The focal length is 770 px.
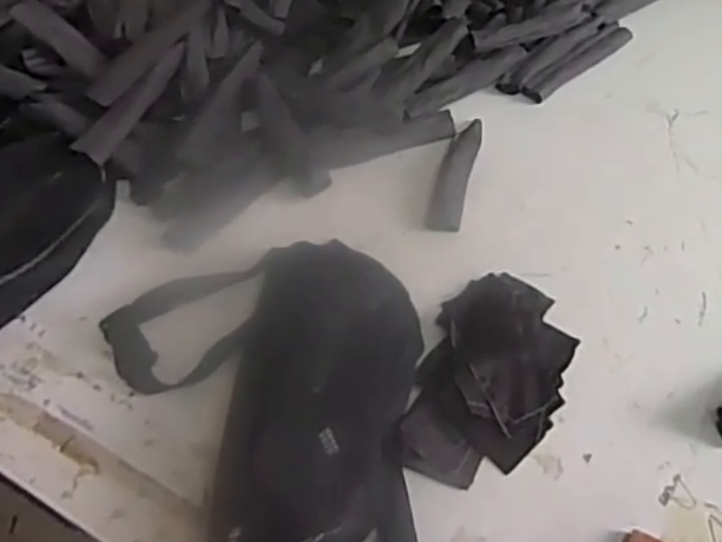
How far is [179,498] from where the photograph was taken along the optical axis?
0.647 meters

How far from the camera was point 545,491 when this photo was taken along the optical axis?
589 millimetres

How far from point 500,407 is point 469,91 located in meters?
0.360

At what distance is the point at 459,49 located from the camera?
820 millimetres

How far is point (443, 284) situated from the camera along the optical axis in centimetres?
69.4

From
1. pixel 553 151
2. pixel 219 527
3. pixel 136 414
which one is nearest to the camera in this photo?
pixel 219 527

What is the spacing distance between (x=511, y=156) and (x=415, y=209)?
0.384 feet

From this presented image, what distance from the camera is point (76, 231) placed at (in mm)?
776

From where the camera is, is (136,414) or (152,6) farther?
(152,6)

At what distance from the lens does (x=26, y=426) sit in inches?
27.18

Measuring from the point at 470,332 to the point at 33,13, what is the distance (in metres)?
0.548

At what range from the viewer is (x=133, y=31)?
0.810m

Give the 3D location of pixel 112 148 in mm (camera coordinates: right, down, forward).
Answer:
(-243, -127, 806)

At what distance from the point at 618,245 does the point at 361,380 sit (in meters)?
0.276

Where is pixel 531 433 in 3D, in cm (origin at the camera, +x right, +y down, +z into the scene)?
(13.6, 12.4, 60.9)

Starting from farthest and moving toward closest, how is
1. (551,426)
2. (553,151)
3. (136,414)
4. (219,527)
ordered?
(553,151), (136,414), (551,426), (219,527)

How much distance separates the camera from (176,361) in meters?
0.696

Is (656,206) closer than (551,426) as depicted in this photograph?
No

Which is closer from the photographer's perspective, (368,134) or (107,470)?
(107,470)

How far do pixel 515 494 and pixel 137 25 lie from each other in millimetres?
591

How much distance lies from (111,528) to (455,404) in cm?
27.3

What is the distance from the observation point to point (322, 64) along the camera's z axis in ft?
2.853

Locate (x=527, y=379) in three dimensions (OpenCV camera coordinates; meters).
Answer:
(0.139, 0.086, 0.631)
